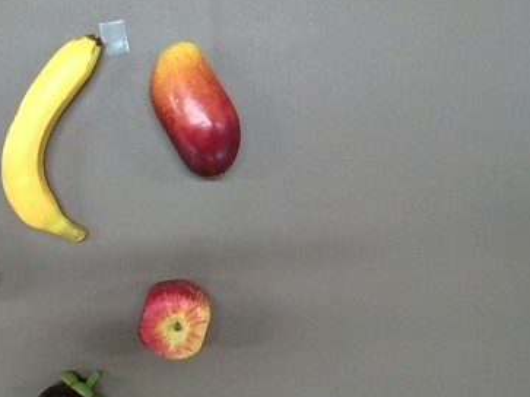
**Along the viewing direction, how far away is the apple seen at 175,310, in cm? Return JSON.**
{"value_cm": 49.5}

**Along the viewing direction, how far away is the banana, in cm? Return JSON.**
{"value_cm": 49.7}

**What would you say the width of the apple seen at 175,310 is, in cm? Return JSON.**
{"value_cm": 5.6}

